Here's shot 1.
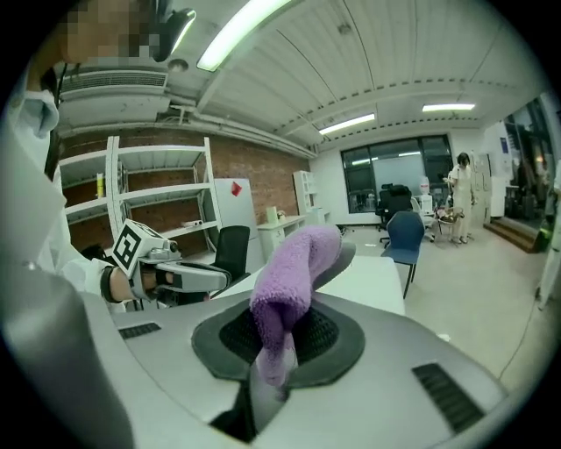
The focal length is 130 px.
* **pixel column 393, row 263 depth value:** 0.5 metres.
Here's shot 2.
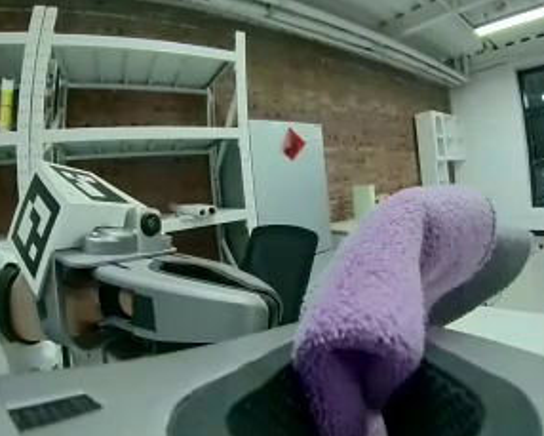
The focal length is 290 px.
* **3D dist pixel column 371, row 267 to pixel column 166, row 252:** 0.2 metres.
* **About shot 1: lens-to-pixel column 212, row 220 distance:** 1.6 metres.
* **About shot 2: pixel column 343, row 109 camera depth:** 2.8 metres.
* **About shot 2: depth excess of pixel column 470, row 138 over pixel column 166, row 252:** 3.5 metres.
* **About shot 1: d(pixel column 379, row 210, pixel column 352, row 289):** 3.8 metres.
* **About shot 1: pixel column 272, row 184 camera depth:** 3.2 metres.
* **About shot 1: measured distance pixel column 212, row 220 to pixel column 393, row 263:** 1.8 metres.
